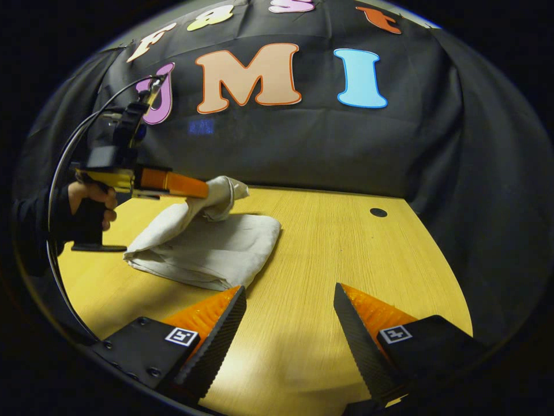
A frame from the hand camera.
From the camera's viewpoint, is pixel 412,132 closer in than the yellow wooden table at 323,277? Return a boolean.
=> false
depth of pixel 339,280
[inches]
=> 11.5 inches
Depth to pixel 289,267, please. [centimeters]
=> 33.5 centimeters
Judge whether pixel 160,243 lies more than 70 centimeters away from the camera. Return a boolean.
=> false
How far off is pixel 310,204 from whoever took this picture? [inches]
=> 22.8 inches
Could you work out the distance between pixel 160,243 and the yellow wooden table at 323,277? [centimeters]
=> 34.2 centimeters
